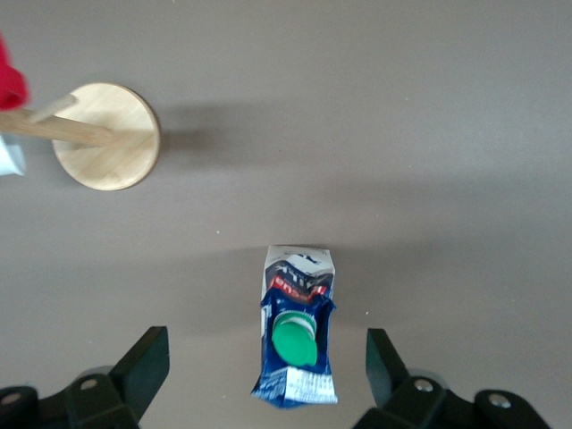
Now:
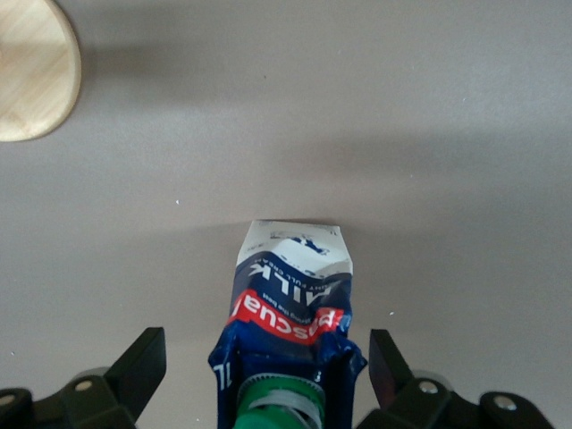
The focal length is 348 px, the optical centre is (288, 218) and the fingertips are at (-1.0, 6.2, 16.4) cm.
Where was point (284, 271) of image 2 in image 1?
[294, 270]
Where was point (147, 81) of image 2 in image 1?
[202, 153]
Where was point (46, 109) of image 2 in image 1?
[136, 170]
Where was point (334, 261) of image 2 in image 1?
[324, 268]
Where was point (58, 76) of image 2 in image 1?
[146, 150]
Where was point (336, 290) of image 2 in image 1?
[323, 281]
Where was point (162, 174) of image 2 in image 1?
[208, 213]
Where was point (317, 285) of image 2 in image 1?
[313, 279]
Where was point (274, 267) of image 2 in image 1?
[288, 268]
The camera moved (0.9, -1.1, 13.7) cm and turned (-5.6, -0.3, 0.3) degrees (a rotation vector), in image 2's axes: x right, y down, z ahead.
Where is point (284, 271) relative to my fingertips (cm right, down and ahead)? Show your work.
Match in image 1: (294, 270)
Lens distortion: small
Corrected for the turn = (294, 270) rotated by (5.6, 0.3, -0.3) degrees = (296, 236)
Disparity in y = 236 − 271 = -35 px
Pixels from centre = 236 − 218 = 18 px
Depth = (focal length × move down − pixels from centre × move ahead) ÷ disparity = (348 × (-1.1) − 18 × 13.7) ÷ (-35) = (-382.8 − 246.6) ÷ (-35) = -629.4 ÷ (-35) = 18.0 cm
Right of the camera = (x − centre x) × depth ÷ focal length = (284 − 288) × 18.0 ÷ 348 = -0.2 cm
Down from the camera = (y − centre y) × depth ÷ focal length = (271 − 218) × 18.0 ÷ 348 = 2.7 cm
Offset = (right, down, depth) − fingertips = (-0.2, 2.7, 18.0) − (-1.0, 6.2, 16.4) = (0.8, -3.5, 1.6) cm
Is that point where the fingertips would close? no
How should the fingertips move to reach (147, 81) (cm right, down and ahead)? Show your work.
Match in image 1: (202, 153)
Lens distortion: small
Corrected for the turn = (202, 153) rotated by (5.6, 0.3, -0.3) degrees = (202, 118)
Disparity in x = 202 − 147 = 55 px
Pixels from centre = 202 − 288 = -86 px
Depth = (focal length × move right − pixels from centre × move ahead) ÷ disparity = (348 × 0.9 − (-86) × 13.7) ÷ 55 = (313.2 − (-1178.2)) ÷ 55 = 1491.4 ÷ 55 = 27.1 cm
Right of the camera ≈ -11.1 cm
Down from the camera ≈ -10.8 cm
Offset = (right, down, depth) − fingertips = (-11.1, -10.8, 27.1) − (-1.0, 6.2, 16.4) = (-10.1, -17.0, 10.7) cm
Is that point where the fingertips would close? no
